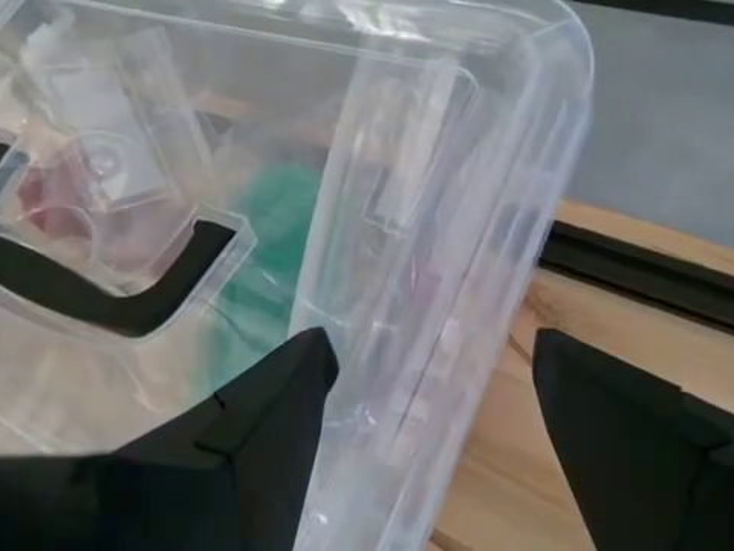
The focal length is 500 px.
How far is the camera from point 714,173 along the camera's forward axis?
1.045m

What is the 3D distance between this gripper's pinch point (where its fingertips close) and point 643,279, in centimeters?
18.1

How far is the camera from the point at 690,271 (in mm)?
235

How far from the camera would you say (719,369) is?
0.220 meters

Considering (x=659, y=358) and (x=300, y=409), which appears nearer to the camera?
(x=300, y=409)

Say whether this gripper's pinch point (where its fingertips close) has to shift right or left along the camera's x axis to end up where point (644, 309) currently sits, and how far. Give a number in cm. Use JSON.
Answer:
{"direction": "right", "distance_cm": 12.2}

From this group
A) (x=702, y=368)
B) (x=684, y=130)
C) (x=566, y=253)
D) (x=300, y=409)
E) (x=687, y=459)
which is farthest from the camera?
(x=684, y=130)

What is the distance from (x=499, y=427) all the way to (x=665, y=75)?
125.1 cm

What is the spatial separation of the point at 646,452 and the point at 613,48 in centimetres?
139.2

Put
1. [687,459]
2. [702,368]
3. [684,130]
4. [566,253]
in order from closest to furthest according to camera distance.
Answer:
[687,459]
[702,368]
[566,253]
[684,130]

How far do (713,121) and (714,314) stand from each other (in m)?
1.127

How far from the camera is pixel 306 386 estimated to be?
0.289 feet

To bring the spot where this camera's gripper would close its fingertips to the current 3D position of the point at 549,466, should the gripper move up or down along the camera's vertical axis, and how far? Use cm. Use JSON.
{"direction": "down", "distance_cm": 6.8}

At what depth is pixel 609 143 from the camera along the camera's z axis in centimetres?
109.6

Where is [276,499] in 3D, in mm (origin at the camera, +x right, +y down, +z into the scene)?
(-13, 33, 74)

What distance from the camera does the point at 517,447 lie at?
0.757ft

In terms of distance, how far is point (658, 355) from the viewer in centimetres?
22.7

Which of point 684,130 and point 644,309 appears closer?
point 644,309

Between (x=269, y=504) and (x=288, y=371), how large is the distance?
20 millimetres

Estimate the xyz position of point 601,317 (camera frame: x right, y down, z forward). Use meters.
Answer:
(0.116, 0.021, 0.242)

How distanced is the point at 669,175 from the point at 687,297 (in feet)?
3.270

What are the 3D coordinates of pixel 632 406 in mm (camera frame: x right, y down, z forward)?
(38, 19, 70)

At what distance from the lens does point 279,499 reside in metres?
0.076

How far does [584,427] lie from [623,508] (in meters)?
0.014

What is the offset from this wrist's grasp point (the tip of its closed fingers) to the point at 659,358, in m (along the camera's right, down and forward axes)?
(0.123, 0.021, 0.118)

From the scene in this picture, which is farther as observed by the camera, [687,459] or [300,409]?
[300,409]

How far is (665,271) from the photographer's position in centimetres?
23.9
